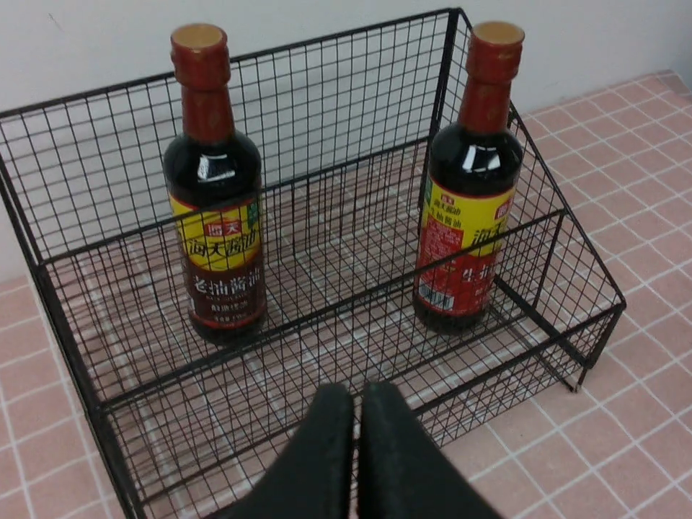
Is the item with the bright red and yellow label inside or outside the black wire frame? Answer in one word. Inside
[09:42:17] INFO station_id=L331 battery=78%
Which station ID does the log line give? L331
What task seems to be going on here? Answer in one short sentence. The gripper seems to be picking up or placing bottles in a black wire rack.
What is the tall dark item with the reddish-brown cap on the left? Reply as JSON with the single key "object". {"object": "soy sauce bottle"}
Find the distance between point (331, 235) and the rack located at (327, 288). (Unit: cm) 7.5 centimetres
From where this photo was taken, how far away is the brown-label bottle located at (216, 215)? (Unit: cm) 42.3 centimetres
